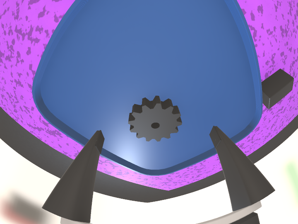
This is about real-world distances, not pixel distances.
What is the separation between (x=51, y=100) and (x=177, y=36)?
14.5 centimetres

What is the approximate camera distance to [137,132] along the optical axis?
0.416 feet

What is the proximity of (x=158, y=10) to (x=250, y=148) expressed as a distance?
316 millimetres

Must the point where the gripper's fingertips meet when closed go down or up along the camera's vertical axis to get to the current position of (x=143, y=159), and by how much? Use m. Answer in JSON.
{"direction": "down", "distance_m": 0.057}

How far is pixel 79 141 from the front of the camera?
140 millimetres

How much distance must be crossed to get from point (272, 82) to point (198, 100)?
0.340 feet

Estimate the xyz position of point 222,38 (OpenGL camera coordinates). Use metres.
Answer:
(0.061, 0.061, -0.077)

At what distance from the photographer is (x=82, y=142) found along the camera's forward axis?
5.66 inches

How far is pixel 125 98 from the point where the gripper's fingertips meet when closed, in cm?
4.6

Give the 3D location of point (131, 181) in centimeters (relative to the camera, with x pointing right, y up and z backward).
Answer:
(-4.5, -17.4, -27.4)

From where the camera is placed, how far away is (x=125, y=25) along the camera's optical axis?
0.073 metres

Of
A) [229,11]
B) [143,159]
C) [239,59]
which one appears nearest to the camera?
[229,11]

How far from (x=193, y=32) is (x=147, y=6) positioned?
0.129ft

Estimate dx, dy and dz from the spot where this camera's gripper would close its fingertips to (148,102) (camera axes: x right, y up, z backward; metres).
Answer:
(-0.010, 0.029, 0.002)

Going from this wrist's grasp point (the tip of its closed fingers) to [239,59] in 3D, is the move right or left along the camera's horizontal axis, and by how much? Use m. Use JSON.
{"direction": "right", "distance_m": 0.077}

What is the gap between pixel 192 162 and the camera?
190mm

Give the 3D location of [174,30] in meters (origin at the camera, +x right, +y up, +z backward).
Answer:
(0.019, 0.061, -0.076)

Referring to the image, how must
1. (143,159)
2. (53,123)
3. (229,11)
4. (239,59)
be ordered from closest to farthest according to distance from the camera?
1. (229,11)
2. (239,59)
3. (53,123)
4. (143,159)

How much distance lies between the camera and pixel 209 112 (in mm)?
128

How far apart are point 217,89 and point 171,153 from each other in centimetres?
11.8

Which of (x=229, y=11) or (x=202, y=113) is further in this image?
(x=202, y=113)

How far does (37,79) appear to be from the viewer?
0.268 feet

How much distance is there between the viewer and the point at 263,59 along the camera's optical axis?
0.281 ft

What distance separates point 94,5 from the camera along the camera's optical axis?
0.060 m

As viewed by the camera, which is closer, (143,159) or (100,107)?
(100,107)

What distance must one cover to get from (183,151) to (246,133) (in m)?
0.108
